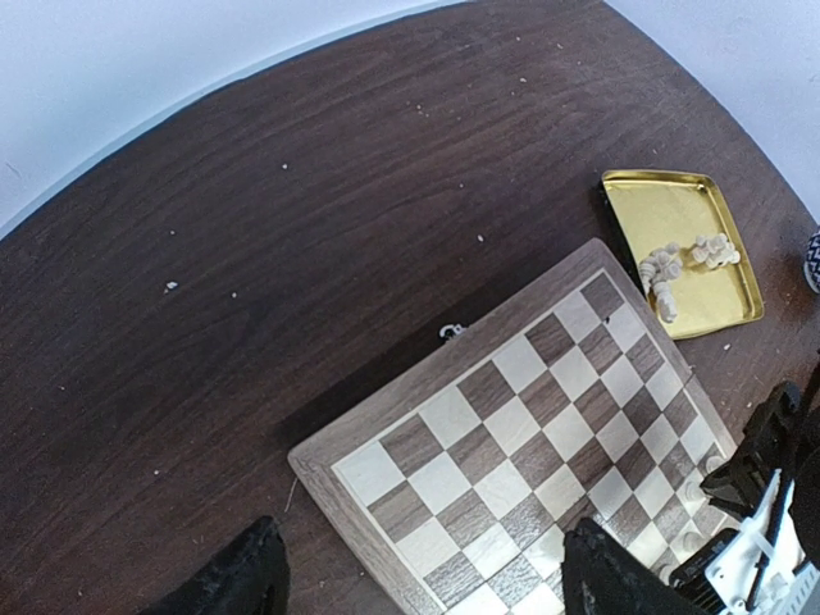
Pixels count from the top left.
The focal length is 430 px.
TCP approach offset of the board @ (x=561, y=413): 17 centimetres.
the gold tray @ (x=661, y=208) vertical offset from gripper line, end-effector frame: Up by 3 centimetres.
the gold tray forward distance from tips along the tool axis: 35 centimetres.
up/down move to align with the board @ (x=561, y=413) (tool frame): Down by 9 centimetres.
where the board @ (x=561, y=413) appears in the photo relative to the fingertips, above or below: Above.
